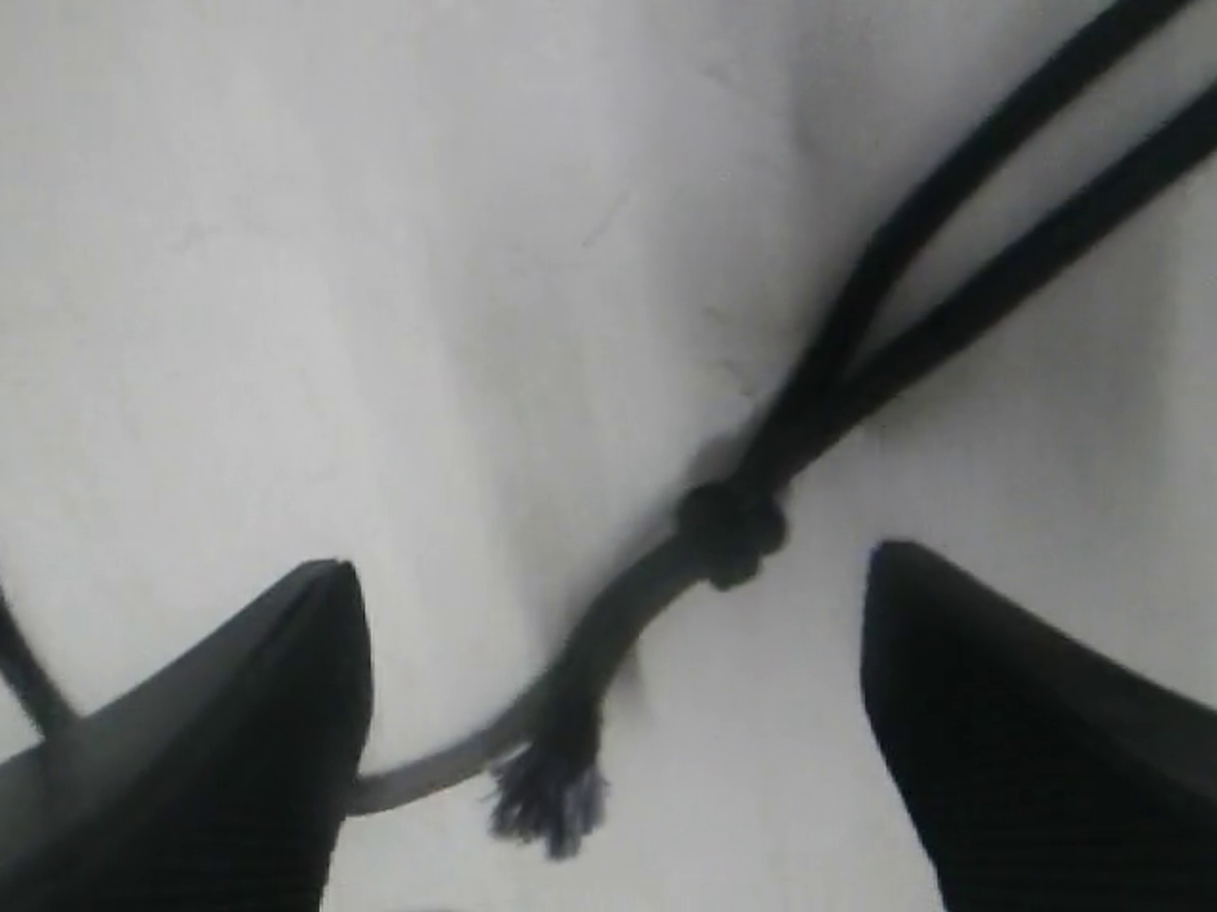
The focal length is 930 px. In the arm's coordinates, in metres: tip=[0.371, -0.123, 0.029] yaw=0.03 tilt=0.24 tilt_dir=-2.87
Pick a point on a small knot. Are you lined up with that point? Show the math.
Small knot: at (727, 534)
Where the gripper would land: (684, 469)
Error right in the picture ≈ 0.009 m
Error up in the picture ≈ -0.008 m
Picture right, in the arm's axes = (cos(yaw), sin(yaw)) = (cos(0.03), sin(0.03)) = (1.000, 0.030)
Picture up, in the arm's axes = (-sin(yaw), cos(yaw)) = (-0.030, 1.000)
Move = error right × picture right + error up × picture up = 0.009 × (1.000, 0.030) + (-0.008) × (-0.030, 1.000) = (0.009, -0.008) m
Goal = tip + move = (0.371, -0.123) + (0.009, -0.008) = (0.380, -0.131) m
Distance to move = √(0.009² + (-0.008)²) = 0.012 m
Lined up (within 0.02 m)? 0.012 < 0.02, so yes
